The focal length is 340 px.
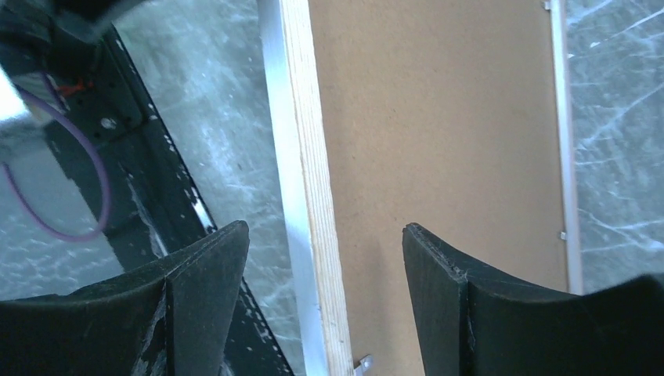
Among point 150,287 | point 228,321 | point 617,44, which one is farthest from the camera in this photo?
point 617,44

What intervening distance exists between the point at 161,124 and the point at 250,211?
13.8 centimetres

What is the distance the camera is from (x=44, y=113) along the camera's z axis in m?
0.371

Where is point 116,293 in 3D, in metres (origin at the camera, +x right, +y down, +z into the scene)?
(-0.047, 0.022, 0.071)

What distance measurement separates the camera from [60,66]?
0.335 meters

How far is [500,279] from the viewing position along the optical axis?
3.26 inches

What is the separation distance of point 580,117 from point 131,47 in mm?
496

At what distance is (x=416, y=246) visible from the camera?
12.3cm

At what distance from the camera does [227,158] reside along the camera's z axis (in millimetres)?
378

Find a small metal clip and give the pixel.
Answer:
(362, 364)

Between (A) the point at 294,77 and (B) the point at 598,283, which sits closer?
(A) the point at 294,77

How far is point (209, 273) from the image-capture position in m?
0.106

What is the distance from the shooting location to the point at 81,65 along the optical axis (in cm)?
35.0

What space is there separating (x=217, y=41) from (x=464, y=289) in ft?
1.238

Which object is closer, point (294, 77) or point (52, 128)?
point (294, 77)

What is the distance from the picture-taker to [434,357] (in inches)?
3.96

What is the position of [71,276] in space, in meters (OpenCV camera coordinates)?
(-0.309, 0.105, 0.389)

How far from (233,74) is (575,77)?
14.53 inches
